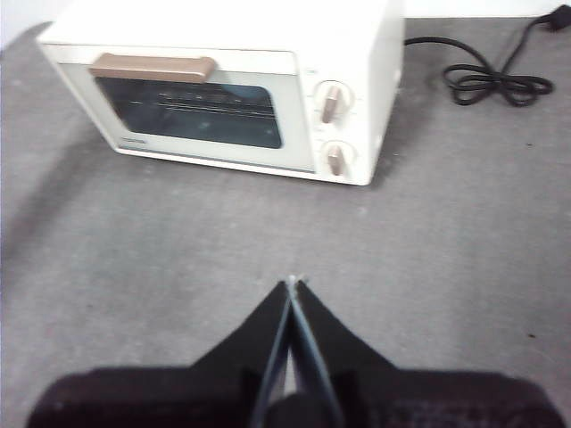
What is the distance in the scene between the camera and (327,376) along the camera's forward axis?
0.247 feet

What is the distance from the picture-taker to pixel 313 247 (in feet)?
1.524

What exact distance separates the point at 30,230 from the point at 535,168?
65.3cm

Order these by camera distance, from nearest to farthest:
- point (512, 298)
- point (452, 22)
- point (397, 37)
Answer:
point (512, 298) < point (397, 37) < point (452, 22)

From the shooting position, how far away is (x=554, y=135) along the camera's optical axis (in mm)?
503

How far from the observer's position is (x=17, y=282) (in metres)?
0.504

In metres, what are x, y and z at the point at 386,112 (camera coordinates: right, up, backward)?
(0.116, 0.124, -0.498)

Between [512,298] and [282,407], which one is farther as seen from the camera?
[512,298]

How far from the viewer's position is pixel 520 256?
0.418m

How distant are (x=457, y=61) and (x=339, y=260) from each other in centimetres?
38.6

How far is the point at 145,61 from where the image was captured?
1.306 ft

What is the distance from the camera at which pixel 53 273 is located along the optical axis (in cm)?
50.2

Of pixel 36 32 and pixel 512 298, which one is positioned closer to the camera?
pixel 512 298

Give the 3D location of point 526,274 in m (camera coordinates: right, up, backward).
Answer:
(0.235, -0.062, -0.406)

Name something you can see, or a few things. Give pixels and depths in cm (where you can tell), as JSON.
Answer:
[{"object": "cord", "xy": [491, 80]}, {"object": "oven", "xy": [224, 85], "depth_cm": 41.2}]

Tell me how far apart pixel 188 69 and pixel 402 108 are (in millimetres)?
324

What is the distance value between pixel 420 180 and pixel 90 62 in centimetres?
40.1

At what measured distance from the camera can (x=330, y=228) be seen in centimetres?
47.6
